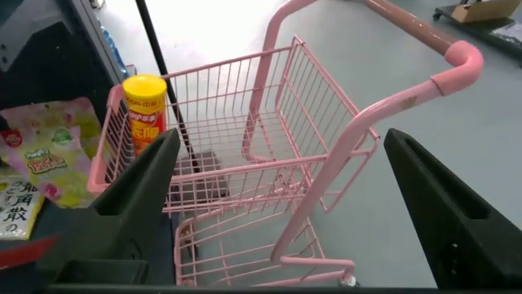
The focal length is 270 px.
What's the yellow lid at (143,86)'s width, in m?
about 0.068 meters
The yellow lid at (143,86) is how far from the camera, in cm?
about 44.9 centimeters
